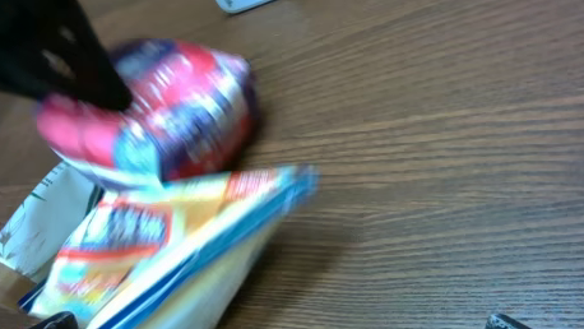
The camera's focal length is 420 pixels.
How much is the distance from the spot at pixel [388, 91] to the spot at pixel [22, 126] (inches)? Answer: 21 inches
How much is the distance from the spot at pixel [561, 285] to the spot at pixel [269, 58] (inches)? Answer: 12 inches
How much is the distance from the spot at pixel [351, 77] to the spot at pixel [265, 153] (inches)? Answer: 4 inches
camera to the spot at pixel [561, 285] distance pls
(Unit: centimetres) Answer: 18 centimetres
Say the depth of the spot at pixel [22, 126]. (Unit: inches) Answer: 23 inches
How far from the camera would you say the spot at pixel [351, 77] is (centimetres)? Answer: 33 centimetres
